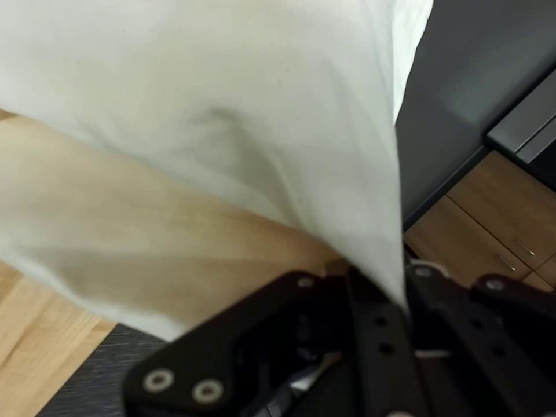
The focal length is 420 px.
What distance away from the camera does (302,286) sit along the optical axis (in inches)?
4.54

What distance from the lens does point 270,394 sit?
10.6cm

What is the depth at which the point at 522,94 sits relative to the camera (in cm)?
204.9

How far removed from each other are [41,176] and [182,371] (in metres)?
0.154

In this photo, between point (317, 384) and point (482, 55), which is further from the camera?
point (482, 55)

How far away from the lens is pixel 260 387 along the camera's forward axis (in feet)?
0.332

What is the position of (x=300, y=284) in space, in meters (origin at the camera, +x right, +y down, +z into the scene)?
(0.006, 0.021, 0.116)

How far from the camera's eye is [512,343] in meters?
0.089

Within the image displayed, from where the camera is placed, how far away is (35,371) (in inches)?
14.56

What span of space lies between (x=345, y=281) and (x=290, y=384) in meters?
0.033

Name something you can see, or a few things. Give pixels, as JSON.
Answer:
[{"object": "cloth", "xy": [203, 76]}]

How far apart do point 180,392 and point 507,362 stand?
2.50 inches

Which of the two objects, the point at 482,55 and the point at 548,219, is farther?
the point at 548,219

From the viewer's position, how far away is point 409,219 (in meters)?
2.256

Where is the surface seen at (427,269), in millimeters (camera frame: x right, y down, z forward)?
(45, 18, 125)

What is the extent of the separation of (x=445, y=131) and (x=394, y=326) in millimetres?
2036

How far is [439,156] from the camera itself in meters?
2.048

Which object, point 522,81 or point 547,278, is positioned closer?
point 547,278
